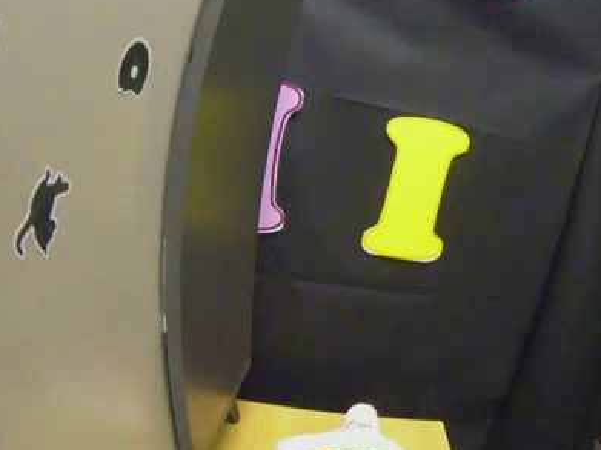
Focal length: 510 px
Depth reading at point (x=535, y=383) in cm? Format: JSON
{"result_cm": 92.2}

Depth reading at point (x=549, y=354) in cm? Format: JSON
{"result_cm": 89.3}

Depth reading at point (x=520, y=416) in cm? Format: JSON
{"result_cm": 95.1}

